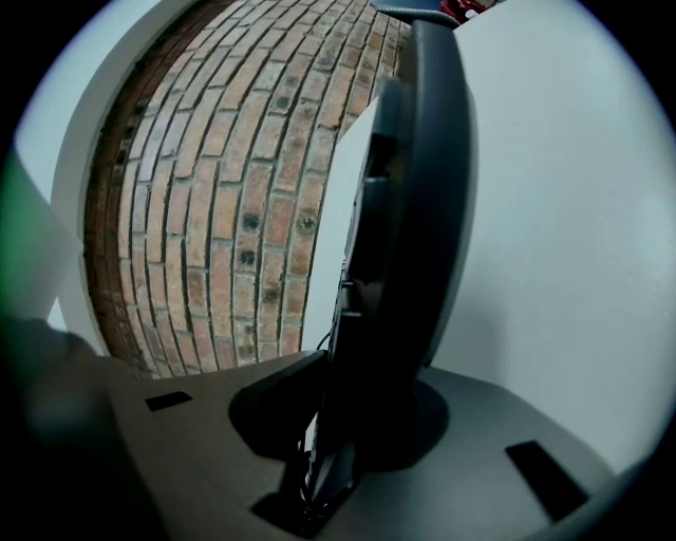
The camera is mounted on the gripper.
Find a rough brick wall and give the pixel. Answer: 210,190
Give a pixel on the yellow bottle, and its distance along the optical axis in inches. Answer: I can't find the yellow bottle in this picture.
